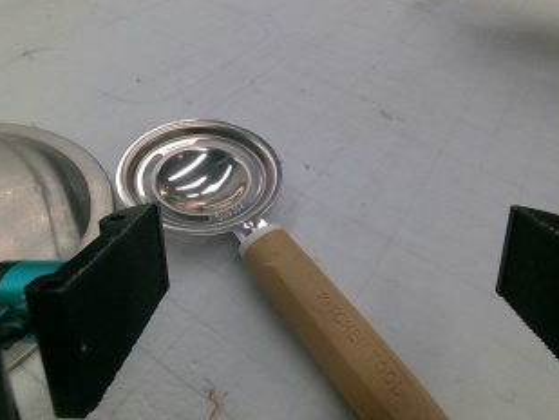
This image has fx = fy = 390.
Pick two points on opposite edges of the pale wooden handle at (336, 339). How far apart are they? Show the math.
Physical size ≈ 2.1 cm
Edges: (315, 357), (362, 318)
Size in pixels = √((362 − 315)² + (357 − 318)²) = 61 px
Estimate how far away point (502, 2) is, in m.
0.43
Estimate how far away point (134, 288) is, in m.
0.09
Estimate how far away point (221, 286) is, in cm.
15.7
